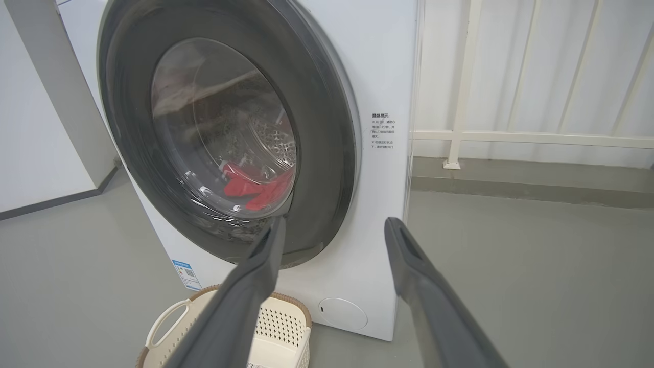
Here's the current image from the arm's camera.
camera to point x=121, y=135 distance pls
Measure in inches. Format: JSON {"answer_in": 16.7}
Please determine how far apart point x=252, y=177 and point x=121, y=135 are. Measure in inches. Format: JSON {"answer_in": 9.2}
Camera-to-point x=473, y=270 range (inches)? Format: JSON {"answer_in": 26.3}
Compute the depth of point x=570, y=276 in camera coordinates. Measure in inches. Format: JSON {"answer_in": 24.4}
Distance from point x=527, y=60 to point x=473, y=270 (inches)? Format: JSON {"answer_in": 28.2}
